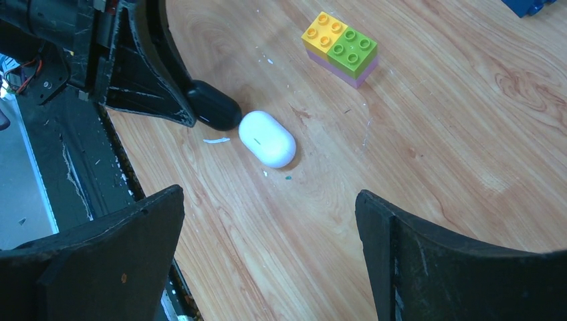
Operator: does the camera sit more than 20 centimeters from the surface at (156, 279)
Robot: No
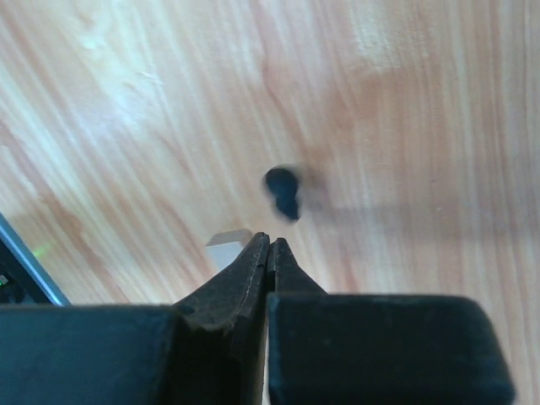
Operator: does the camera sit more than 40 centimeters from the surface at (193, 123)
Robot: No
